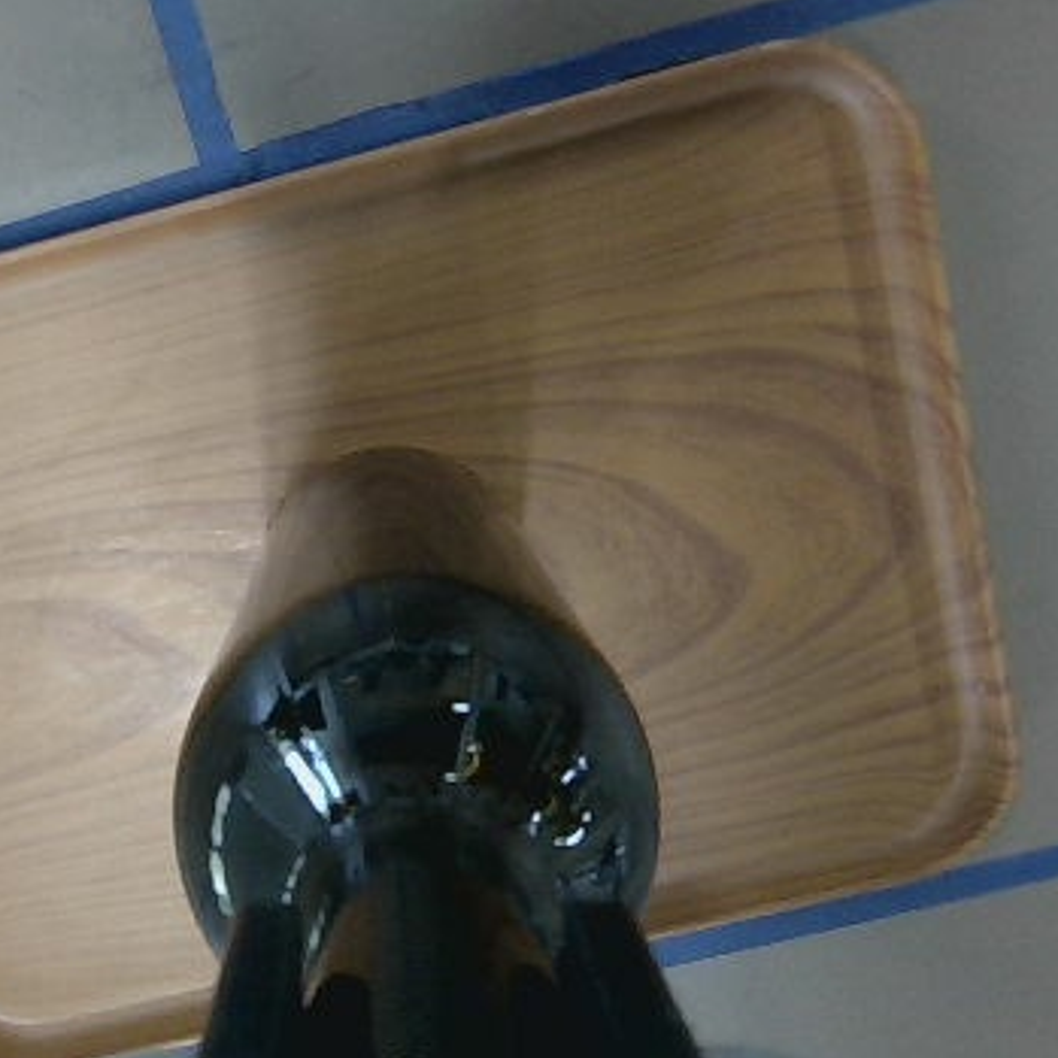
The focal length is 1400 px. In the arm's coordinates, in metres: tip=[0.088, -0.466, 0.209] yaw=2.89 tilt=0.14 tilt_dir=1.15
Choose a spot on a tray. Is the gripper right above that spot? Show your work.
Tray: pixel (650, 298)
Going straight down, the gripper lands at: (384, 514)
Gap right in the picture ≈ 0.066 m
Gap up in the picture ≈ 0.056 m
Picture right, in the arm's axes = (cos(yaw), sin(yaw)) = (cos(2.89), sin(2.89)) = (-0.969, 0.249)
Picture up, in the arm's axes = (-sin(yaw), cos(yaw)) = (-0.249, -0.969)
Move = gap right × picture right + gap up × picture up = 0.066 × (-0.969, 0.249) + 0.056 × (-0.249, -0.969) = (-0.078, -0.038) m
New position = tip + move = (0.088, -0.466) + (-0.078, -0.038) = (0.010, -0.504) m
Distance to move = √((-0.078)² + (-0.038)²) = 0.087 m
Lined up (within 0.02 m)? 0.087 ≥ 0.02, so no
